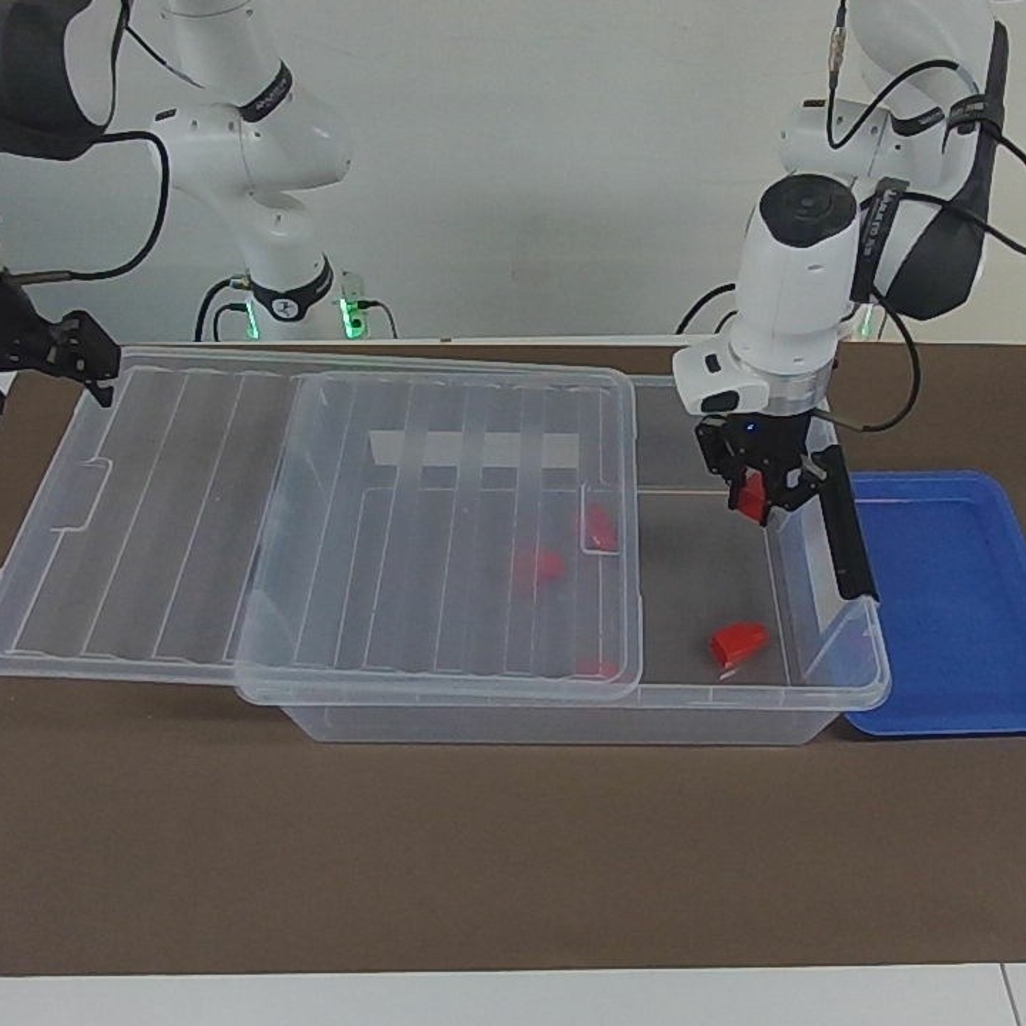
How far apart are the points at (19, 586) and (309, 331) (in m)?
0.641
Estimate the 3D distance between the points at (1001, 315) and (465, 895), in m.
1.860
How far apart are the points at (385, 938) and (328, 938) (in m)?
0.052
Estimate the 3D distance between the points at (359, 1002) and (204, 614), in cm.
36.6
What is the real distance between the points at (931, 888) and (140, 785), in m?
0.778
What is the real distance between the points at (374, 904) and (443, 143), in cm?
136.5
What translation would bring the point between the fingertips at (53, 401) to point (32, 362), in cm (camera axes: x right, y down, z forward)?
2.8, -2.1, -7.6
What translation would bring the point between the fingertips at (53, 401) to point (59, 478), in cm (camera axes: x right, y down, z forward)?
-4.8, 6.4, 9.1
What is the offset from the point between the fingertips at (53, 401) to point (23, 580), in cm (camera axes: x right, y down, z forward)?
-4.3, 15.9, 2.7
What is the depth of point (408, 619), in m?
0.786
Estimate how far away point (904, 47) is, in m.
0.736
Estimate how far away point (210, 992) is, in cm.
76.9
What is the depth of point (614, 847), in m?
0.849
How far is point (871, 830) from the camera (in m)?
0.861
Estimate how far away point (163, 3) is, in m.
0.951
